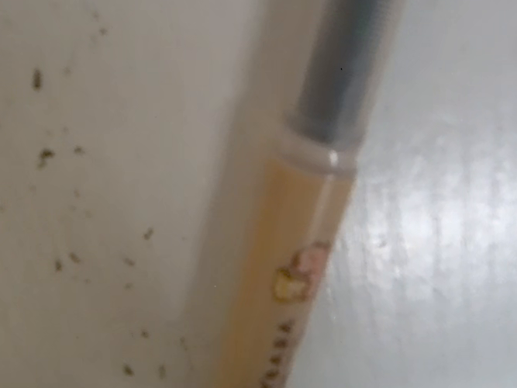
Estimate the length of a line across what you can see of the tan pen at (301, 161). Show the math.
True size ≈ 1.2 cm
Edge pixels: (272, 153), (354, 176)
Size in the image = √((354 − 272)² + (176 − 153)²) = 85 px
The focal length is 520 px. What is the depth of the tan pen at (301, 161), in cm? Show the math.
Distance from the camera = focal length × true size ÷ size in the image = 520 × 1.2 ÷ 85 = 7.3 cm
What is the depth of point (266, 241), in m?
0.07
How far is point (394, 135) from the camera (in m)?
0.07
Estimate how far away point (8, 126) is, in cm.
7.0
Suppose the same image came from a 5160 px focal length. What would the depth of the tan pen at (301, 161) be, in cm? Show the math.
Distance from the camera = focal length × true size ÷ size in the image = 5160 × 1.2 ÷ 85 = 72.8 cm
